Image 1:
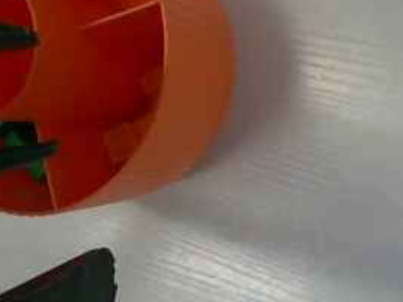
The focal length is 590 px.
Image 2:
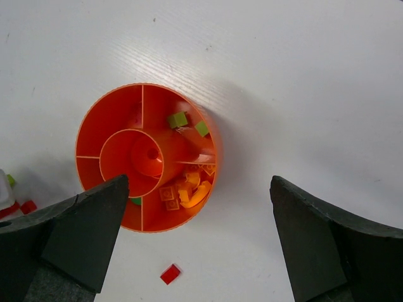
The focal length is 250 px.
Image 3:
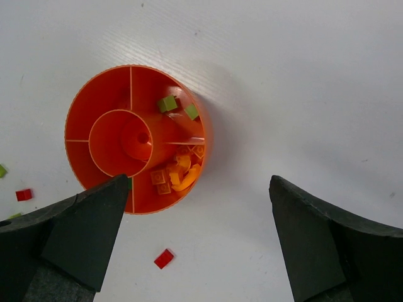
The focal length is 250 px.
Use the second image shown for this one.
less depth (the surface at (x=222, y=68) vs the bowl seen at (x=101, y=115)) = bowl seen at (x=101, y=115)
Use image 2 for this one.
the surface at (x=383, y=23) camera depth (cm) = 27.6
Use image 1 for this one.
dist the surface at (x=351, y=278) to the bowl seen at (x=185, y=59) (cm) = 14.6
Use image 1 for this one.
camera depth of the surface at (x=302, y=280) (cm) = 32.2
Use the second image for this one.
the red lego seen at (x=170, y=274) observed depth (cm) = 34.8
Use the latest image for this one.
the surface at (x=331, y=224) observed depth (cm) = 7.6
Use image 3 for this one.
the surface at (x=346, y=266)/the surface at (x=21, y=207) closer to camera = surface at (x=346, y=266)
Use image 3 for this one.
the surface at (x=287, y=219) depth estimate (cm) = 11.6
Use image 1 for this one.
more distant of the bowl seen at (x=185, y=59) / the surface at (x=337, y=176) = surface at (x=337, y=176)
